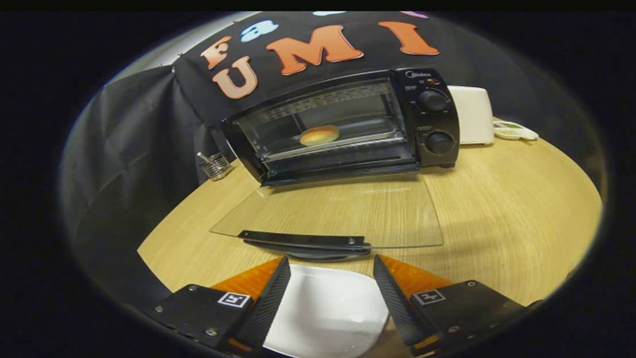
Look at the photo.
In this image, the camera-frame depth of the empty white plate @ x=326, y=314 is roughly 123 mm.
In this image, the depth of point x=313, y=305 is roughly 135 mm.
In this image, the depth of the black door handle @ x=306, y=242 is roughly 175 mm.
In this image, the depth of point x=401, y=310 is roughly 65 mm.
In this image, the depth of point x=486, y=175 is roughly 202 mm.
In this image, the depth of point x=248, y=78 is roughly 737 mm.
